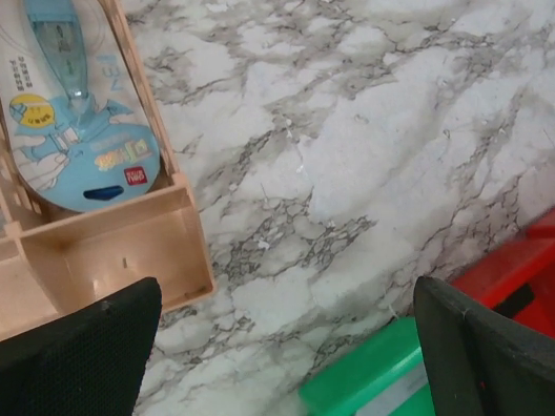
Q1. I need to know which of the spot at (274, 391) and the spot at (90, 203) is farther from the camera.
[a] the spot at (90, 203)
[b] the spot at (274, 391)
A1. b

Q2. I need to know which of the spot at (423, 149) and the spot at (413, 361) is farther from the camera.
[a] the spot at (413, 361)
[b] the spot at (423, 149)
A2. b

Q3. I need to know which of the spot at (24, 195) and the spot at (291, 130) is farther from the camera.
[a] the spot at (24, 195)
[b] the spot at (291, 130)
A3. b

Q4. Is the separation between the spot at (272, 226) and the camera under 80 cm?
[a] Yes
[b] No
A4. a

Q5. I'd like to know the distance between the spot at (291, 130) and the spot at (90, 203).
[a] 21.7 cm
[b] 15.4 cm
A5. b

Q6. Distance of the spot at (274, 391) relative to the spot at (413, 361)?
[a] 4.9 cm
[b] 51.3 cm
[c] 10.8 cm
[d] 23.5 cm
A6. c

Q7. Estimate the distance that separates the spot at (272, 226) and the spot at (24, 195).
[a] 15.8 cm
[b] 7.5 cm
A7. a

